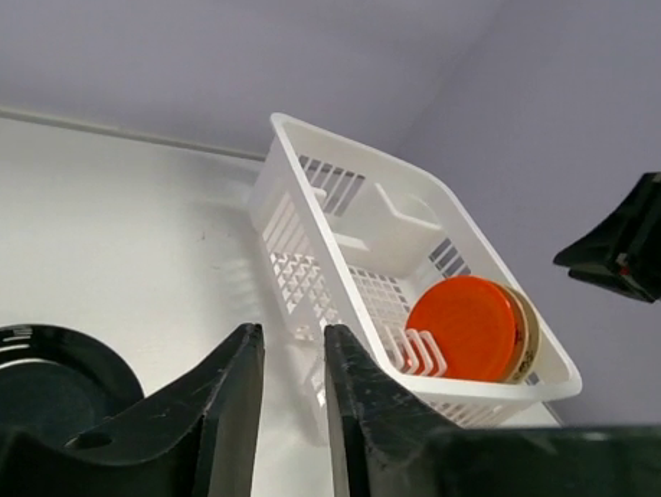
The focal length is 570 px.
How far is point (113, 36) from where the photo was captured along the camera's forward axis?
0.72m

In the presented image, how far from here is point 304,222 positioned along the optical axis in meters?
0.60

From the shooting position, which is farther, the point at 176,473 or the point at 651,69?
the point at 651,69

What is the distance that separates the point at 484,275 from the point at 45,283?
52.3 cm

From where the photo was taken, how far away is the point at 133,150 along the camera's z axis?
0.75 metres

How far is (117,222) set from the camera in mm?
626

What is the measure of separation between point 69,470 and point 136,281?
22.12 inches

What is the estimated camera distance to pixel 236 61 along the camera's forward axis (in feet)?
2.73

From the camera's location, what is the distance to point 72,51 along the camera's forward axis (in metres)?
0.71

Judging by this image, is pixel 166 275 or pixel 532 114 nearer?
pixel 166 275

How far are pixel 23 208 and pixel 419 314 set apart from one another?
1.566 ft

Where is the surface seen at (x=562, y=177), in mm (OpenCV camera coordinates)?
(363, -110, 896)

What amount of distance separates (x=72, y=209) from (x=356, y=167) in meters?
0.39

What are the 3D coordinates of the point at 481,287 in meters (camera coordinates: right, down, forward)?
(0.179, 0.047, 0.671)

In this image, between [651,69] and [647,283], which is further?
[651,69]

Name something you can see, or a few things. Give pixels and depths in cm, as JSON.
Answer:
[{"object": "rack", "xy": [324, 228], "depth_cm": 57.2}]

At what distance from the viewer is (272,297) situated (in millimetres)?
672

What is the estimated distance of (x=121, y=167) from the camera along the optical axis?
0.71 meters
